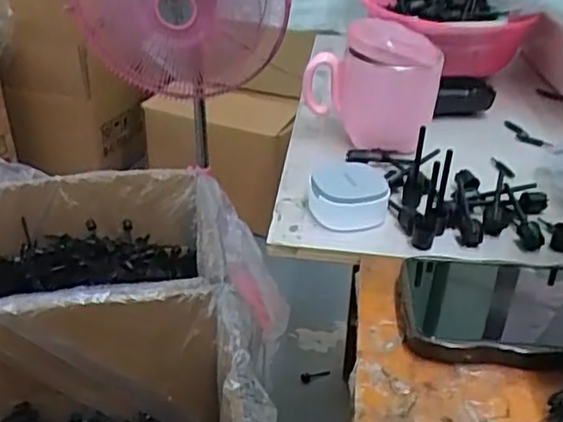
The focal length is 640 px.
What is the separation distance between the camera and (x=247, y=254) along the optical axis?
1.08m

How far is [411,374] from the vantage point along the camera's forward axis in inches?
13.14

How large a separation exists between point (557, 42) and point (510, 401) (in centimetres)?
48.6

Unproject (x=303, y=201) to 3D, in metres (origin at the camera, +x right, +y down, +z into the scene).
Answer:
(0.016, -0.007, 0.472)

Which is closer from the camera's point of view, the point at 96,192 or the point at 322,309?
the point at 96,192

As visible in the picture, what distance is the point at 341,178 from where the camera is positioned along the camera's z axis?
18.33 inches

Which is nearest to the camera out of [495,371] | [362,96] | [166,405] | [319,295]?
[495,371]

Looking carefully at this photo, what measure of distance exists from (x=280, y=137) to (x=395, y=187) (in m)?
0.99

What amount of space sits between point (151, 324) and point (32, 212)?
0.39m

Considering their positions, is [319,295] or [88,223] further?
[319,295]

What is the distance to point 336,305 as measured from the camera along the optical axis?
4.486 feet

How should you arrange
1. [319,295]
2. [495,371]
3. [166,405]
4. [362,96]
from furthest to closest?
[319,295] > [166,405] > [362,96] > [495,371]

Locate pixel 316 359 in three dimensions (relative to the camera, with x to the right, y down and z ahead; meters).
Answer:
(0.072, 0.303, 1.303)

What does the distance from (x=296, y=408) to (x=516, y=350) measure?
3.032 feet

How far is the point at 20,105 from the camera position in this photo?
5.503ft

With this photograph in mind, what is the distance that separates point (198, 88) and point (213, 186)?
16.1 centimetres

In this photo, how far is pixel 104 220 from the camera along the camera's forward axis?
1.08m

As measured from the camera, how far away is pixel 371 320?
0.37 metres

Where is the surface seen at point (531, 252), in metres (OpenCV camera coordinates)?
(0.168, 0.028, 0.434)

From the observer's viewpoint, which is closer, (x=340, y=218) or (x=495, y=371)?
(x=495, y=371)

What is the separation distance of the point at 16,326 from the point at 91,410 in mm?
168

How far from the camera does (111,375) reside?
81.0 cm

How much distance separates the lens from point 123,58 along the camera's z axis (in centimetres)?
104.5
